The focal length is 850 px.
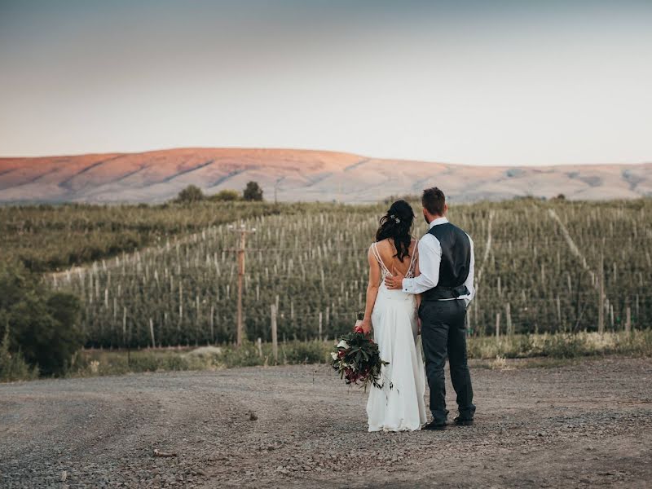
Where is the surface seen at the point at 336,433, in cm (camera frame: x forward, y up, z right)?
(782, -174, 9)

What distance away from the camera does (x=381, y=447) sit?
6.81 m

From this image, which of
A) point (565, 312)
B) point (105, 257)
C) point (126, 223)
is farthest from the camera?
point (126, 223)

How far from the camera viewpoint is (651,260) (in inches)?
1215

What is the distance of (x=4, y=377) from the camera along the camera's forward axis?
1807 centimetres

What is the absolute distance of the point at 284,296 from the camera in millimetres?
29859

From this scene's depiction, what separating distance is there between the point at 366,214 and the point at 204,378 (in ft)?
127

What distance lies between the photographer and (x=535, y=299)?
2712 cm

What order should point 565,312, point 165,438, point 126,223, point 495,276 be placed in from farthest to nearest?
point 126,223, point 495,276, point 565,312, point 165,438

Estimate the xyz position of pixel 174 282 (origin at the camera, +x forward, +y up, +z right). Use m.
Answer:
(32.34, -1.44, -5.78)

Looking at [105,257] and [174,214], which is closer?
[105,257]

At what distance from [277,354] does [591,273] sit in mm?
16053

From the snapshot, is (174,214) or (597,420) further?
(174,214)

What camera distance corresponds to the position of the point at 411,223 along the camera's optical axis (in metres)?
7.33

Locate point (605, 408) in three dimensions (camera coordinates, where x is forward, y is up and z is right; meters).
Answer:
(8.37, -1.63, 2.77)

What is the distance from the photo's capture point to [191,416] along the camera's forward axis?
31.9 ft

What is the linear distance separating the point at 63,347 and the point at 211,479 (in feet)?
53.7

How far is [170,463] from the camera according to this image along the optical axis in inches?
277

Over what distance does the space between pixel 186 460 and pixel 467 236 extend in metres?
3.08

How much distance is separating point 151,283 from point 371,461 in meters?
27.3

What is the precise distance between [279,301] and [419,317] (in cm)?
2231

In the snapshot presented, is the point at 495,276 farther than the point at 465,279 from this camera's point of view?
Yes

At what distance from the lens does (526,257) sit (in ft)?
105
